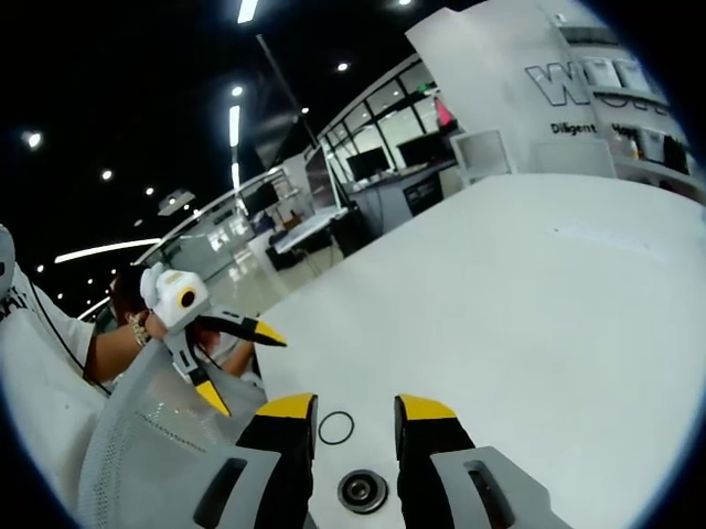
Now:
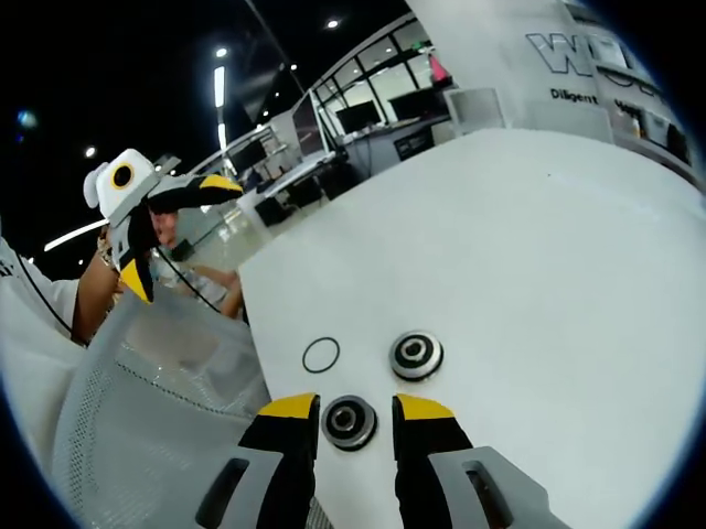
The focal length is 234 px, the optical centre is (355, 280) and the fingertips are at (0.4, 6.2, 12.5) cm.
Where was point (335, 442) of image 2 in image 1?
[351, 508]
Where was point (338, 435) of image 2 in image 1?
[353, 503]
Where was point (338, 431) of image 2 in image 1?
[353, 499]
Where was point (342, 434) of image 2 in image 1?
[357, 502]
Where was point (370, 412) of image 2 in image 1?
[381, 484]
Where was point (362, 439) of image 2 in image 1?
[375, 505]
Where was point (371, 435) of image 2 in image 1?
[383, 502]
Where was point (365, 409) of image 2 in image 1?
[378, 481]
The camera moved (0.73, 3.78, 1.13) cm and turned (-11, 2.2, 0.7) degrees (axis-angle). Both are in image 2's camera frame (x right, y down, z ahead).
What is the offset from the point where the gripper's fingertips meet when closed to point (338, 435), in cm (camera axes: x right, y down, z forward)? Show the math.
Same point in image 1: (353, 503)
Lens distortion: too large to triangulate
Depth: about 14.0 cm
Right of the camera: about -1.3 cm
Down from the camera: about 11.1 cm
From the fingertips = (right, down, depth) - fingertips = (-1.3, 11.1, 14.0) - (0.4, 6.2, 12.5) = (-1.7, 4.9, 1.5) cm
Would the fingertips close on that exact spot? no
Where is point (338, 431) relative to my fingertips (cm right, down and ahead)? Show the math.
Same point in image 1: (353, 499)
Lens distortion: too large to triangulate
Depth: about 14.2 cm
Right of the camera: about -1.3 cm
Down from the camera: about 10.8 cm
From the fingertips = (right, down, depth) - fingertips = (-1.3, 10.8, 14.2) - (0.4, 6.2, 12.5) = (-1.7, 4.6, 1.7) cm
Would the fingertips close on that exact spot? no
